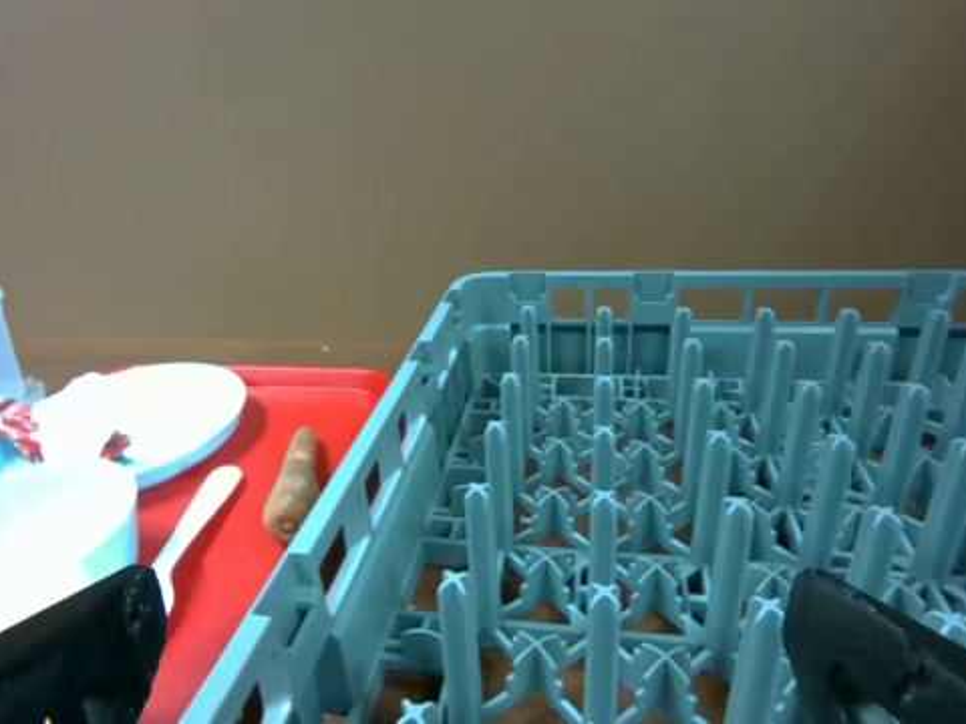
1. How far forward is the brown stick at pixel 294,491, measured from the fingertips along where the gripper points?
24.3 cm.
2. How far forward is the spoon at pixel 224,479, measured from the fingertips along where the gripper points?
29.2 cm.
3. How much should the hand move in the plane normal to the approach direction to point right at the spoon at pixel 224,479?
Left: 17.0 cm, then down: 18.3 cm.
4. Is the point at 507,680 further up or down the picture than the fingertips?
Down.
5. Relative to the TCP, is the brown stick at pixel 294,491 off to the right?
No.
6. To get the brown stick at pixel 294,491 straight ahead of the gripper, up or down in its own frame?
Down.
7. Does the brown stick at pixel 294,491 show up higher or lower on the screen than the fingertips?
Higher.
